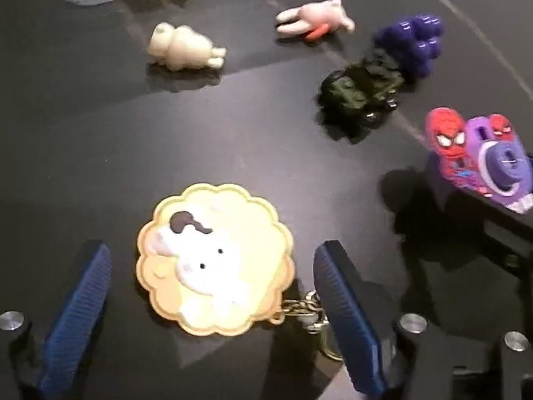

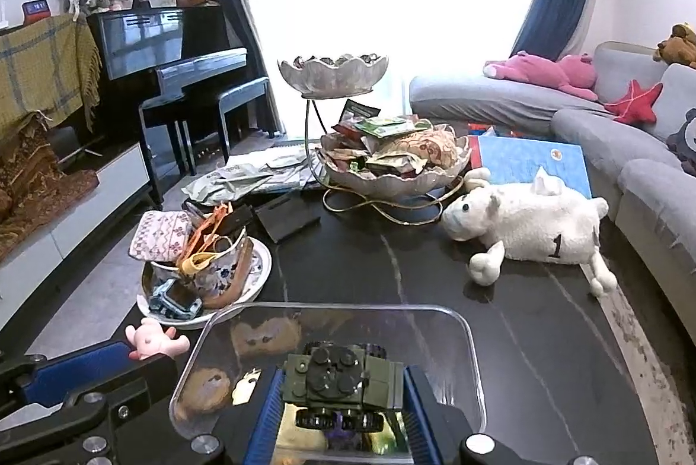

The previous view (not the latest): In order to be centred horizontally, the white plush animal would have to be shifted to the right.
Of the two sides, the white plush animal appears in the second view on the right.
